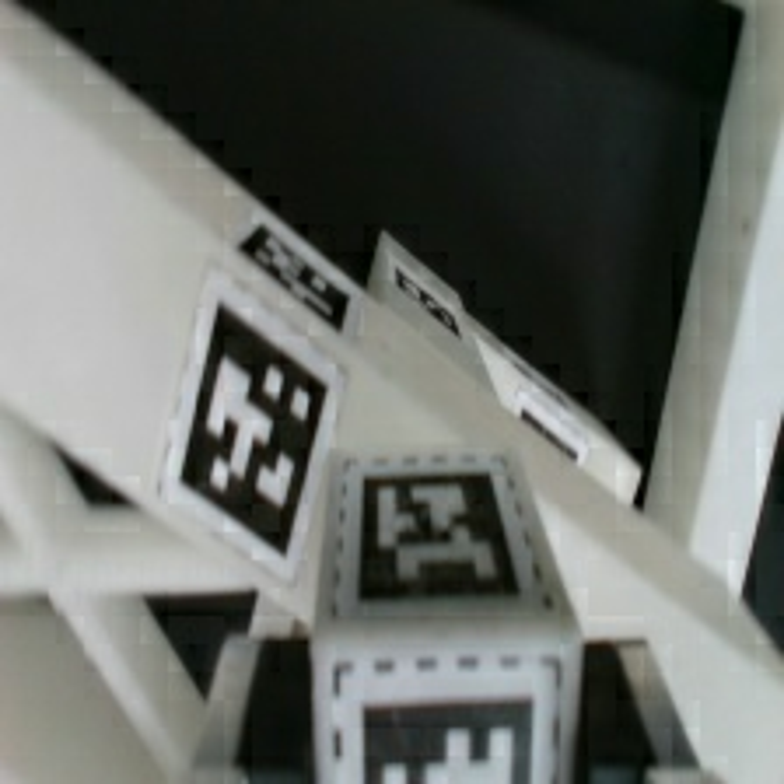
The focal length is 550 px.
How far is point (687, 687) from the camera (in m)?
0.134
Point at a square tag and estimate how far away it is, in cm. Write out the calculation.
Position in the image: (253, 421)
Edge pixels: (180, 409), (326, 444)
Size in the image = sqrt((326 - 180)^2 + (444 - 409)^2) = 150 px
Real size: about 3.1 cm
Depth = focal length * real size / size in the image = 550 * 3.1 / 150 = 11.4 cm
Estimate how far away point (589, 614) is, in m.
0.130
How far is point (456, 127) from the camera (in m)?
0.183
